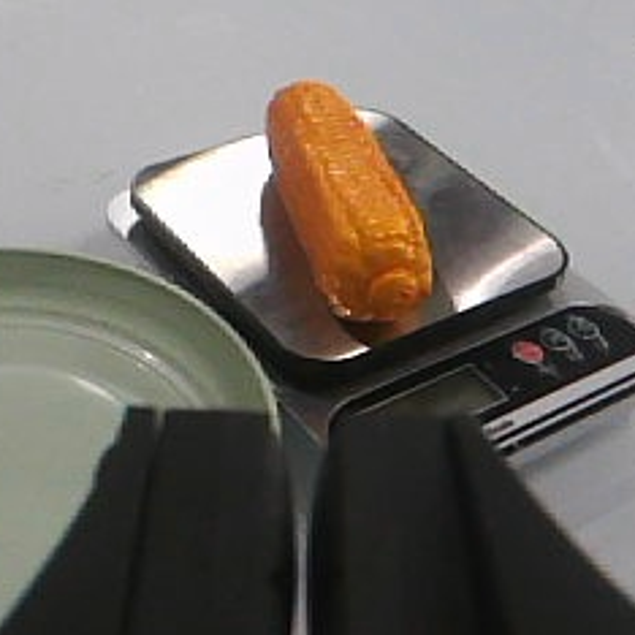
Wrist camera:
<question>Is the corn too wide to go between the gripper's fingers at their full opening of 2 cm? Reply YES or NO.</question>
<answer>YES</answer>
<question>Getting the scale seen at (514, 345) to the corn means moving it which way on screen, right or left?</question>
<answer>left</answer>
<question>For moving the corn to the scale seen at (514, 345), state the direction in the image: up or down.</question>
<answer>down</answer>
